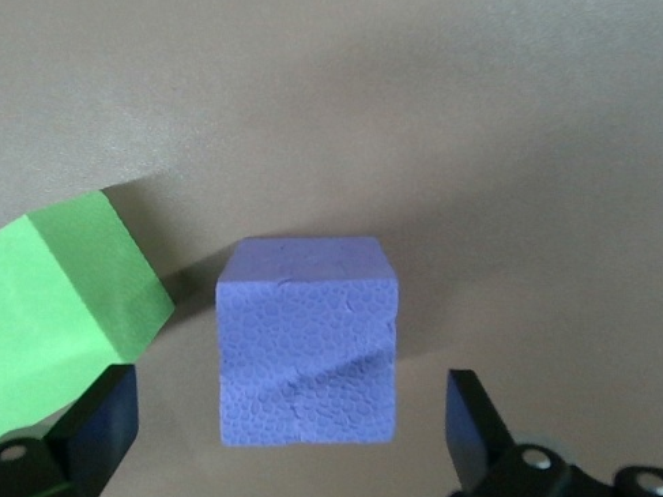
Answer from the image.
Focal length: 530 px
The lateral shift required before the jaws line up with the purple block at pixel [304, 305] is 0.3 cm to the right.
Taken left-right from the claw, the green block at pixel [11, 330] is located 9.1 cm to the left.
In the pointing direction, the distance still to close between the jaws and the green block at pixel [11, 330] is 0.6 cm.
Ignoring sideways offset, the purple block at pixel [304, 305] is ahead of the fingertips along the tool axis by 0.8 cm.
